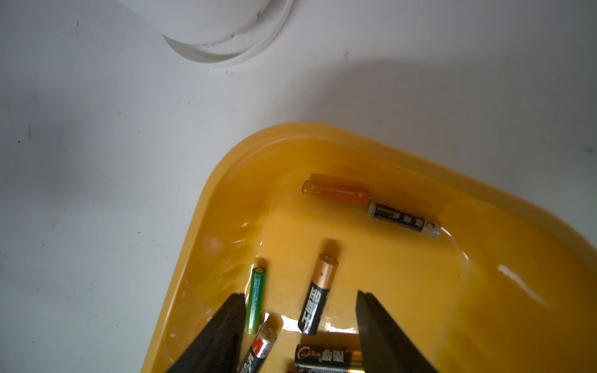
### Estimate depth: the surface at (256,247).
Estimated at 15.5 centimetres.

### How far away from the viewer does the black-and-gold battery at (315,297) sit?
13.7 centimetres, roughly.

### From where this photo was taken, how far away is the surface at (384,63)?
The surface at (384,63) sits about 13.7 centimetres away.

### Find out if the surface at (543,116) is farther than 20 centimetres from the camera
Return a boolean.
false

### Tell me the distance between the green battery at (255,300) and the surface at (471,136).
Roughly 17.1 centimetres in a straight line.

